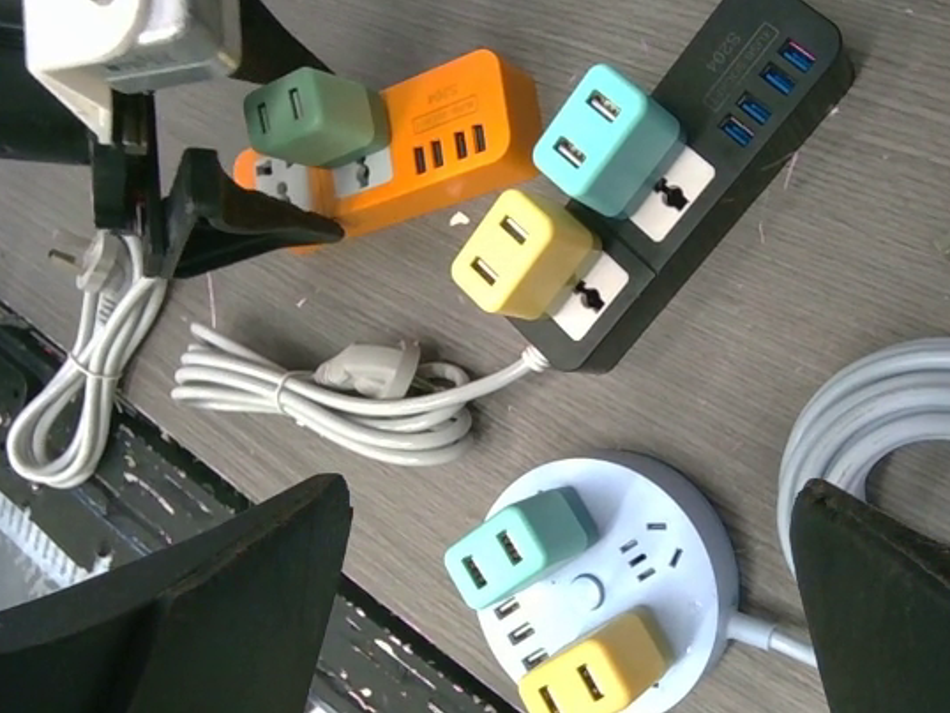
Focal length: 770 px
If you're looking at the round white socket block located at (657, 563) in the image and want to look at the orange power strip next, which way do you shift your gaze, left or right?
Left
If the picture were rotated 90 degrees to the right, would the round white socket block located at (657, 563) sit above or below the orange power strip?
Below
